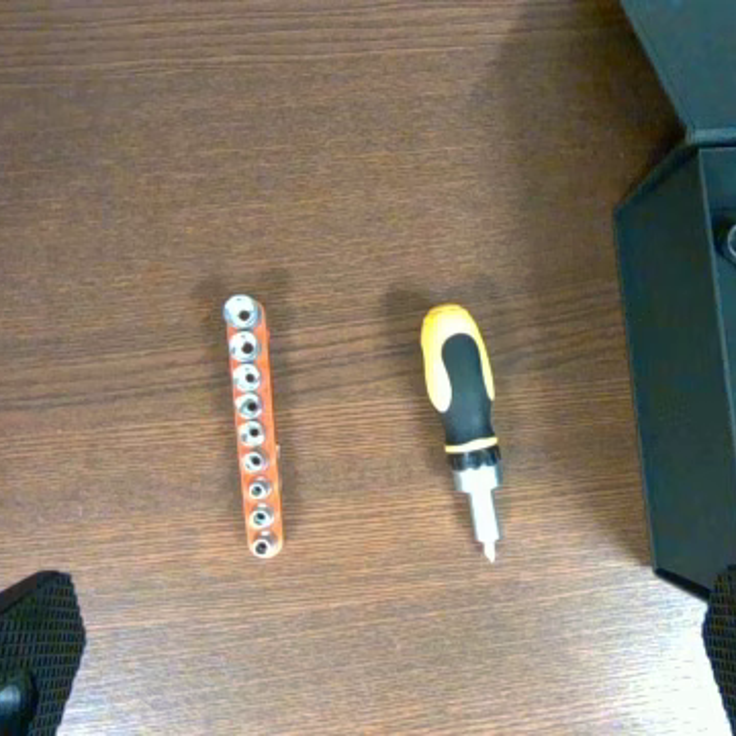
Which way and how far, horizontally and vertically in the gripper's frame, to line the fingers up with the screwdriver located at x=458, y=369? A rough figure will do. 3 cm to the right and 6 cm down
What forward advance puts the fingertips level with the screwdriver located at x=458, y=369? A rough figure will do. around 19 cm
